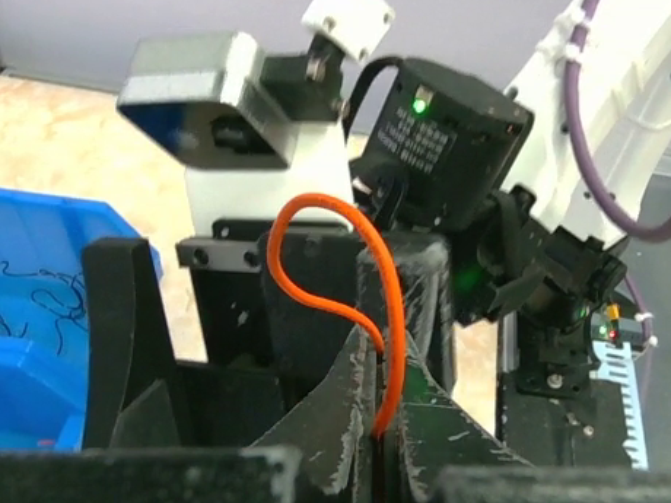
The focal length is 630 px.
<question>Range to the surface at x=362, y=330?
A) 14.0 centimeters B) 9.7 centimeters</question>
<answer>A)</answer>
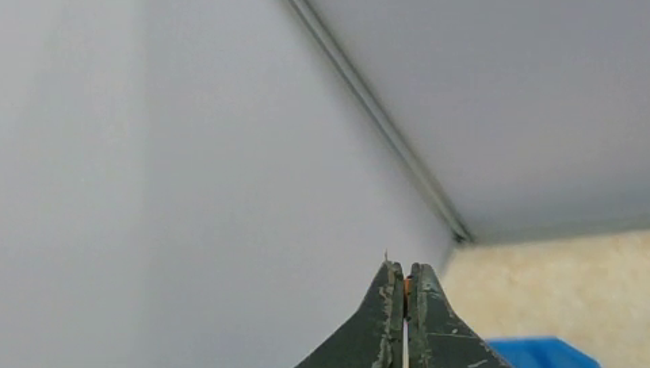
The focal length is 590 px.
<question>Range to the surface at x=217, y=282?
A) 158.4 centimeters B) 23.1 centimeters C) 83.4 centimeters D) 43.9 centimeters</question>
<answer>C)</answer>
